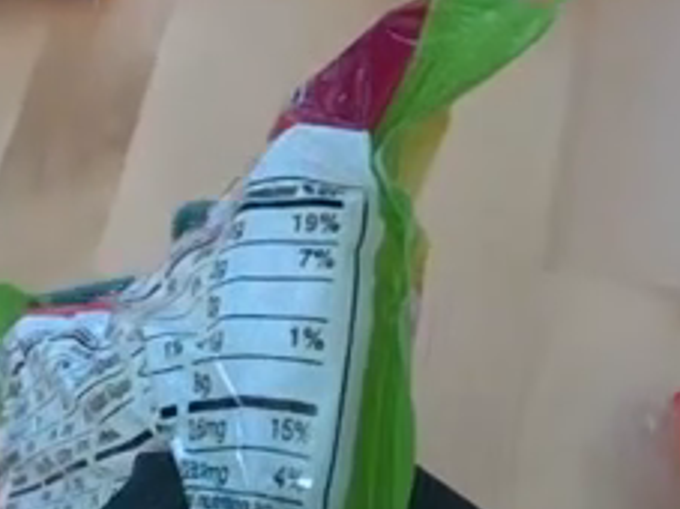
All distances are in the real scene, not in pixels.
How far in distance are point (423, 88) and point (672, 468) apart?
0.20 meters

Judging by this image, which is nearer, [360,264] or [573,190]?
[360,264]

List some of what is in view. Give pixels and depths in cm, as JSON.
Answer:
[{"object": "green-edged packet", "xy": [307, 369], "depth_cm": 9.4}]

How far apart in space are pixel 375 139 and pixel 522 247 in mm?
205

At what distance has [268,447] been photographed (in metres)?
0.09

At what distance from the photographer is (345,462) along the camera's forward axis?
90mm

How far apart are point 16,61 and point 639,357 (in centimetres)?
24.5

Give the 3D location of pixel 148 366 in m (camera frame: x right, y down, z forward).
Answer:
(-0.023, 0.013, 0.112)

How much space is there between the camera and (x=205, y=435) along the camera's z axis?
9.2 cm

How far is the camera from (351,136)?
11.2 centimetres

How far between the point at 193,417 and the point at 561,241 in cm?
23.0

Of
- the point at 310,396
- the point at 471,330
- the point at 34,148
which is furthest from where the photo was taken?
the point at 34,148

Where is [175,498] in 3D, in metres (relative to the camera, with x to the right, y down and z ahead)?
(-0.016, 0.023, 0.089)

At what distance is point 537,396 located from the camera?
0.953 ft

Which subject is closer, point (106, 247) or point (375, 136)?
point (375, 136)

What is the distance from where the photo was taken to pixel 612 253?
0.31m

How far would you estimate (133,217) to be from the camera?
33.1cm

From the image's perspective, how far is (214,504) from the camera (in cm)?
8.8
